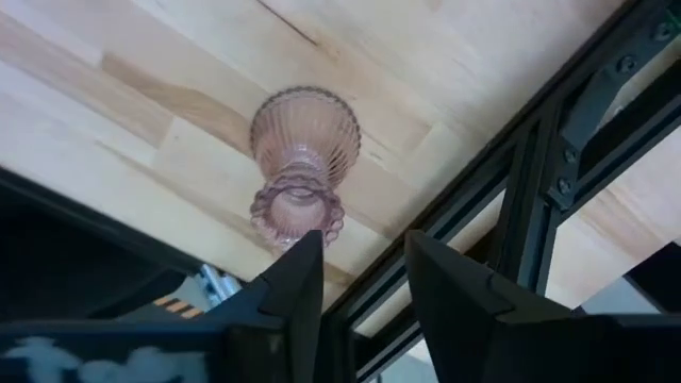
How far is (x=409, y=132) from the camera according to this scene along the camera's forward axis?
0.22 m

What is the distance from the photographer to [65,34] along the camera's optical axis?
0.614ft

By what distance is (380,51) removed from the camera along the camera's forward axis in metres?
0.19

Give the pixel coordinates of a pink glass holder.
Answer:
(303, 160)

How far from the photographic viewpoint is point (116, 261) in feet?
0.86

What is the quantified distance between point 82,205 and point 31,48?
105 millimetres

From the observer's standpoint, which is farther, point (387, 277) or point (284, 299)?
point (387, 277)

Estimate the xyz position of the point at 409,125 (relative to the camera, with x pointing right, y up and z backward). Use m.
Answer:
(0.044, 0.040, -0.215)

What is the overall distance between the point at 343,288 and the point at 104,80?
0.717ft

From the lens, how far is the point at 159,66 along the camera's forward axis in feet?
0.65

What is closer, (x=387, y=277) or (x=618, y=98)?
(x=618, y=98)

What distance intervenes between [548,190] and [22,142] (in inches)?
11.98

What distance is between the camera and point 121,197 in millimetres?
239

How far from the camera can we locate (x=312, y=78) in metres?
0.20

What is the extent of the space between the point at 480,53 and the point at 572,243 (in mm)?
157

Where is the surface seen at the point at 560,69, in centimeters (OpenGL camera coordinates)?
(12.8, 6.9, -19.8)

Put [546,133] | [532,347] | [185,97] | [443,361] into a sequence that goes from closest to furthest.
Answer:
[532,347], [443,361], [546,133], [185,97]

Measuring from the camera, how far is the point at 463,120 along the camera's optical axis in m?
0.21
